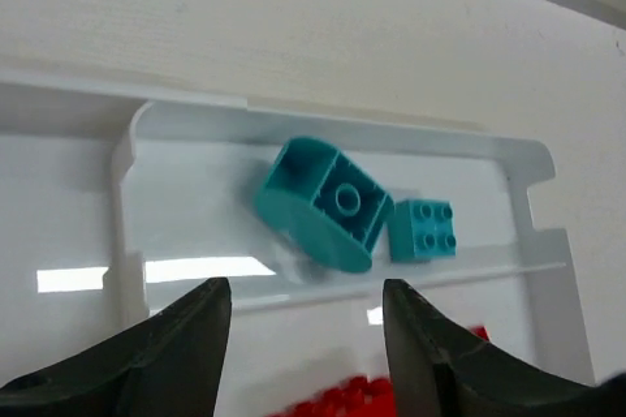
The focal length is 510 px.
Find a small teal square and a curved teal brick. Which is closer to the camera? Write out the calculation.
Small teal square: at (422, 228), depth ≈ 27.1 cm
Curved teal brick: at (318, 203), depth ≈ 22.0 cm
Comparison: 22.0 < 27.1
Answer: curved teal brick
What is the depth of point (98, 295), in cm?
19.8
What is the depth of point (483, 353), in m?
0.089
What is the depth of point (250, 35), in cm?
26.0
